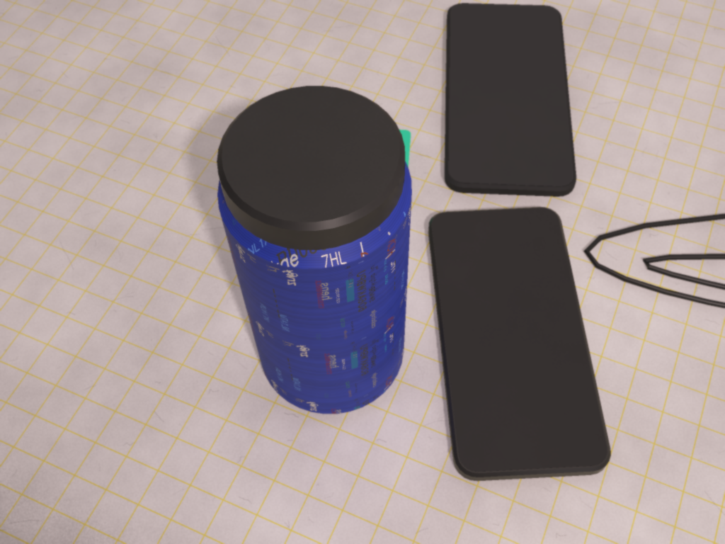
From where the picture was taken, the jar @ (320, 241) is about 27.2 cm away.
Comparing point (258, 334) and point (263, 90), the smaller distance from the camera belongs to point (258, 334).
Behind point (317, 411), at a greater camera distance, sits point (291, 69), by 12.9 cm.
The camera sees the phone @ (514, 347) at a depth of 40.0 cm.
